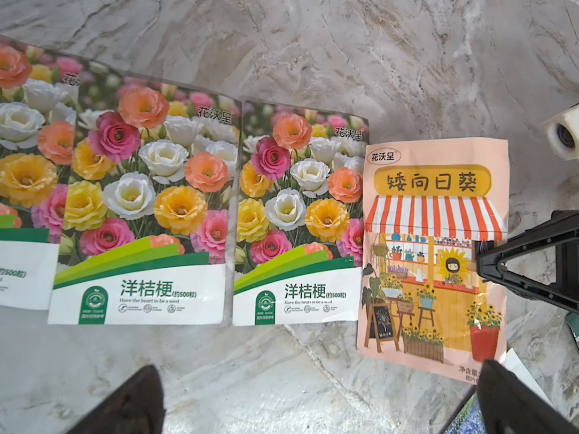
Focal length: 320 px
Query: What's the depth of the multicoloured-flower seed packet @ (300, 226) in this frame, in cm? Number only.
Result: 27.3
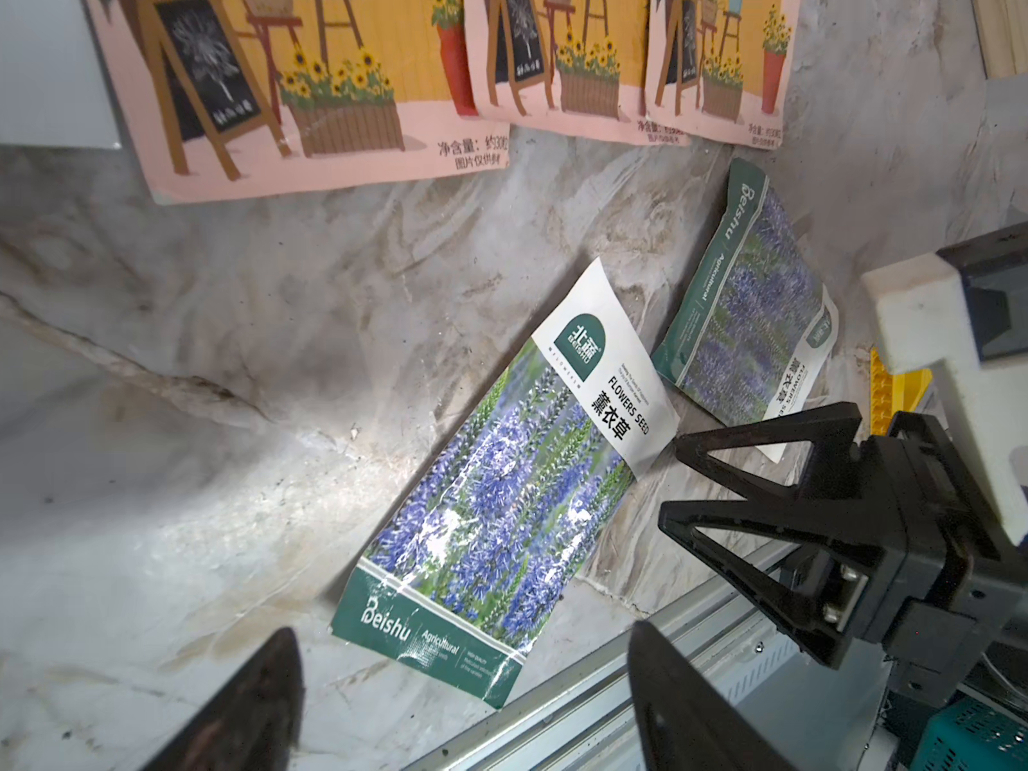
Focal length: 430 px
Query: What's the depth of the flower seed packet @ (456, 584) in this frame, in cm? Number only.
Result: 18.8
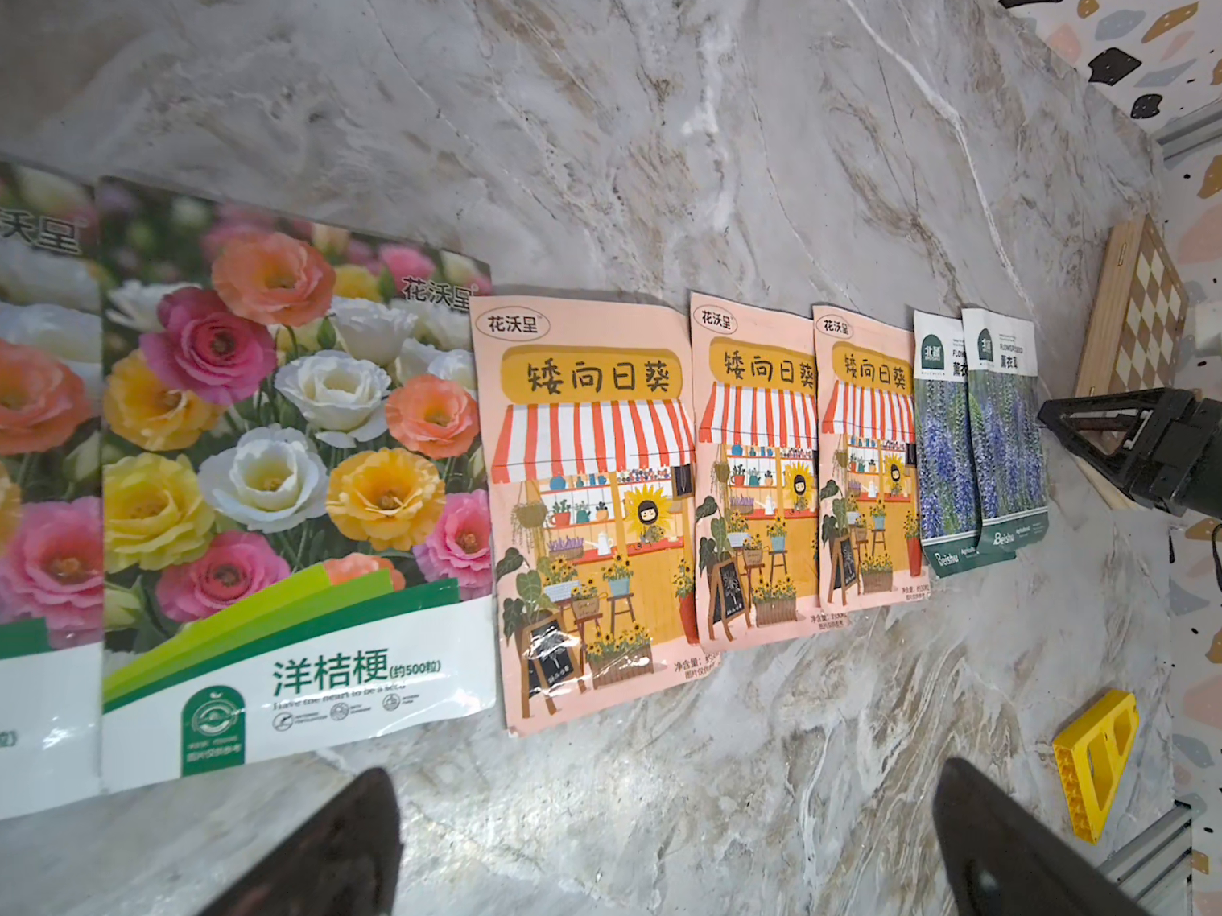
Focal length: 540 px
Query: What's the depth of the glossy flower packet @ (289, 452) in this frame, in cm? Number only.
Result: 18.8
